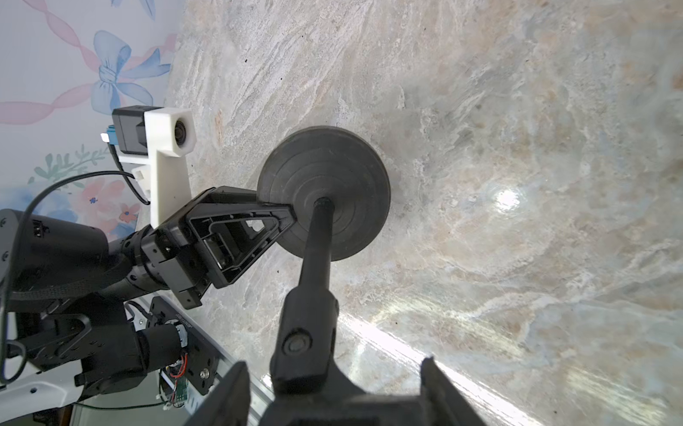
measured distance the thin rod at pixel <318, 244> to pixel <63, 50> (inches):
25.9
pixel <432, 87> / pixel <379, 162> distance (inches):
5.5
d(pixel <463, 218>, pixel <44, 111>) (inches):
28.0
